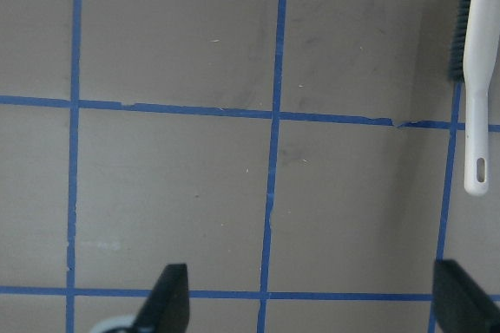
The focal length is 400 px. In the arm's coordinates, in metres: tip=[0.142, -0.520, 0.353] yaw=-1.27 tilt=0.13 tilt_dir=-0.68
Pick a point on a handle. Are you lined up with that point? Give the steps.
Handle: pixel (476, 161)
Going straight down, the gripper lands at: (262, 162)
Offset right in the image ≈ 0.242 m
Offset up in the image ≈ 0.003 m
Image right, in the arm's axes = (cos(yaw), sin(yaw)) = (cos(-1.27), sin(-1.27)) = (0.296, -0.955)
Image up, in the arm's axes = (-sin(yaw), cos(yaw)) = (0.955, 0.296)
Move = offset right * image right + offset up * image up = 0.242 * (0.296, -0.955) + 0.003 * (0.955, 0.296) = (0.074, -0.230) m
Target = tip + move = (0.142, -0.520) + (0.074, -0.230) = (0.216, -0.750) m
Distance to move = sqrt(0.074^2 + (-0.230)^2) = 0.242 m
Lined up (within 0.02 m)? 0.242 >= 0.02, so no
